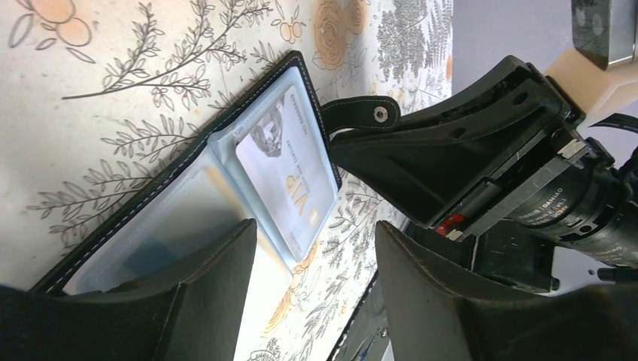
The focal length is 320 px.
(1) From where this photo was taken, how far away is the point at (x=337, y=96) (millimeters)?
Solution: approx. 228 mm
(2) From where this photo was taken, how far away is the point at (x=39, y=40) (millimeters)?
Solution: approx. 88 mm
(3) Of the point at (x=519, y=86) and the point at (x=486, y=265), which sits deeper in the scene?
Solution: the point at (x=486, y=265)
